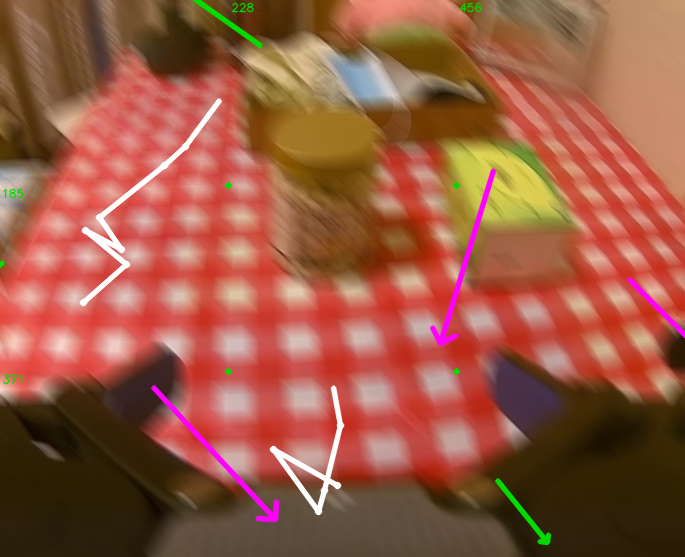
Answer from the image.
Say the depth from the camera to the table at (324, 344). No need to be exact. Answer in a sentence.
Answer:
In this image, the depth of the table at (324, 344) is roughly 396 millimeters.
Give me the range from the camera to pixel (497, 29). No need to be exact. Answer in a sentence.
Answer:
Pixel (497, 29) sits 716 millimeters from the camera.
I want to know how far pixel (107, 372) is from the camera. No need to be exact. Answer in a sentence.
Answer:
Pixel (107, 372) has a depth from the camera of 360 millimeters.
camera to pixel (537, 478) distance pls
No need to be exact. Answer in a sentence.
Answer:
From where the picture was taken, pixel (537, 478) is about 65 millimeters away.
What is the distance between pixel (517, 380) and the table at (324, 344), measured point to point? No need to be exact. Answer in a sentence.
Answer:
The real-world distance between pixel (517, 380) and the table at (324, 344) is approximately 282 millimeters.
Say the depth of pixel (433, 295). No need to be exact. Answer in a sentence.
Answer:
Pixel (433, 295) sits 430 millimeters from the camera.
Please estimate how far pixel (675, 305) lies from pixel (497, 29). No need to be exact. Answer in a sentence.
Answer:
Going straight from pixel (675, 305) to pixel (497, 29) covers 559 millimeters.
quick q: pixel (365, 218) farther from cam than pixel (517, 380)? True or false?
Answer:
True
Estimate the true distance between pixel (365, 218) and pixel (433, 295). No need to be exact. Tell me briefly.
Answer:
Straight-line distance, pixel (365, 218) to pixel (433, 295): 96 millimeters.
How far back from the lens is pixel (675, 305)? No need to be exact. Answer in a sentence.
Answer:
From where the picture was taken, pixel (675, 305) is about 420 millimeters away.
